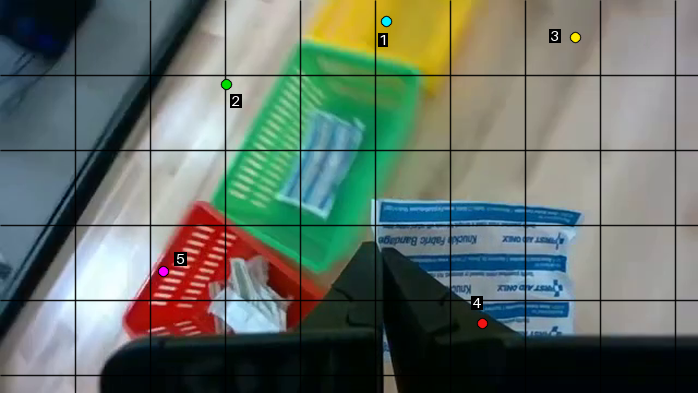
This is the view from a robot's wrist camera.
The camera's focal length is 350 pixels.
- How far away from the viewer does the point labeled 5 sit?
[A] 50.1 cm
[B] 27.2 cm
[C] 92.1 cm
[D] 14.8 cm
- B
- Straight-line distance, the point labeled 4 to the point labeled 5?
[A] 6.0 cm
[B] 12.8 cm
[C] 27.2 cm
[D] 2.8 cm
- C
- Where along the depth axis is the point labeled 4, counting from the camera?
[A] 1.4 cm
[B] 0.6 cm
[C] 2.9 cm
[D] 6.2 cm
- D
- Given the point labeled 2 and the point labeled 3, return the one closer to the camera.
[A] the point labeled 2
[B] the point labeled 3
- B
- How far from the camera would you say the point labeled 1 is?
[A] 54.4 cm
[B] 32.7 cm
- B
